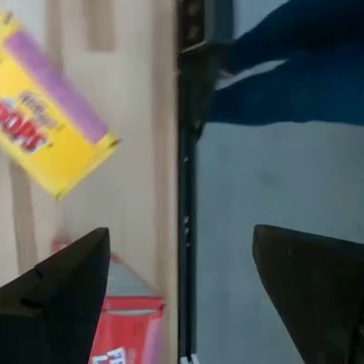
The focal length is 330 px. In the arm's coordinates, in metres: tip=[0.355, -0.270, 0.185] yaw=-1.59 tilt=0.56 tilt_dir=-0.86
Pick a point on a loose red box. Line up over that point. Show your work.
Loose red box: pixel (123, 326)
Going straight down, the gripper lands at: (72, 211)
Gap right in the image ≈ 0.003 m
Gap up in the image ≈ -0.052 m
Image right, in the arm's axes = (cos(yaw), sin(yaw)) = (cos(-1.59), sin(-1.59)) = (-0.019, -1.000)
Image up, in the arm's axes = (-sin(yaw), cos(yaw)) = (1.000, -0.019)
Move = gap right × image right + gap up × image up = 0.003 × (-0.019, -1.000) + (-0.052) × (1.000, -0.019) = (-0.052, -0.002) m
Goal = tip + move = (0.355, -0.270) + (-0.052, -0.002) = (0.303, -0.272) m
Distance to move = √((-0.052)² + (-0.002)²) = 0.052 m
Lined up to begin with (within 0.02 m)? 0.052 ≥ 0.02, so no
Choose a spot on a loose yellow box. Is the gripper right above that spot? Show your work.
Loose yellow box: pixel (24, 103)
Going straight down, the gripper lands at: (72, 211)
Gap right in the image ≈ -0.046 m
Gap up in the image ≈ 0.052 m
Image right, in the arm's axes = (cos(yaw), sin(yaw)) = (cos(-1.59), sin(-1.59)) = (-0.019, -1.000)
Image up, in the arm's axes = (-sin(yaw), cos(yaw)) = (1.000, -0.019)
Move = gap right × image right + gap up × image up = -0.046 × (-0.019, -1.000) + 0.052 × (1.000, -0.019) = (0.053, 0.045) m
Goal = tip + move = (0.355, -0.270) + (0.053, 0.045) = (0.408, -0.225) m
Distance to move = √(0.053² + 0.045²) = 0.070 m
Lined up (within 0.02 m)? 0.070 ≥ 0.02, so no
